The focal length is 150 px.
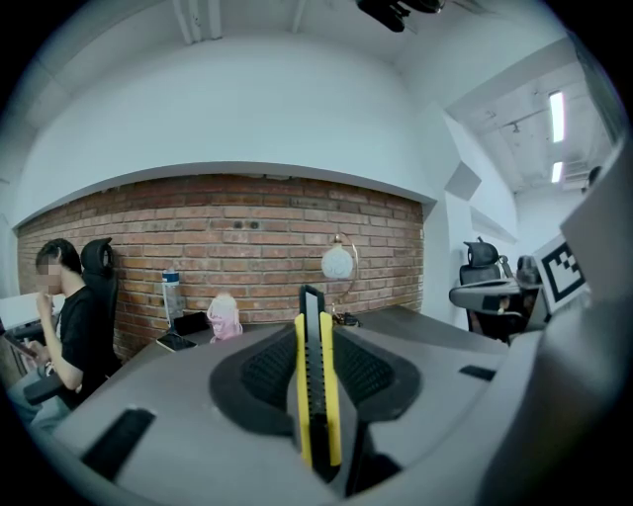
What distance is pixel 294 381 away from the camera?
0.975 ft

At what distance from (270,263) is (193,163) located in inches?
20.50

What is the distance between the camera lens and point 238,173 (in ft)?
1.874

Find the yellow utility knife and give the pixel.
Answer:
(319, 395)

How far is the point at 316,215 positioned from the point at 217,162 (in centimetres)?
48.2

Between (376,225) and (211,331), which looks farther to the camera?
(376,225)

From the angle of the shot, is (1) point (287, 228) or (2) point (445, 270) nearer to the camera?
(1) point (287, 228)

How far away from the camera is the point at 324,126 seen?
1.842ft

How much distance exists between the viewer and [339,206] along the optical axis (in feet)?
2.400

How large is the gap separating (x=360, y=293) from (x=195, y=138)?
41.19 inches

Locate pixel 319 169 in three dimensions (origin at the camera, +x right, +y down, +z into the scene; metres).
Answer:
(0.021, -0.347, 0.564)

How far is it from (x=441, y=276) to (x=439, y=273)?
23 millimetres

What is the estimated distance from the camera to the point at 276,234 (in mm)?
647

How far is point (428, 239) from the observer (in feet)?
2.834

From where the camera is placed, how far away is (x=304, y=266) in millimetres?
679

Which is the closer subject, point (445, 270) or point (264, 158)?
point (264, 158)

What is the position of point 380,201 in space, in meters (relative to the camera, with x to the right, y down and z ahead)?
(0.381, -0.307, 0.801)

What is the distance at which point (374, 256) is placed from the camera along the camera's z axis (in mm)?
784
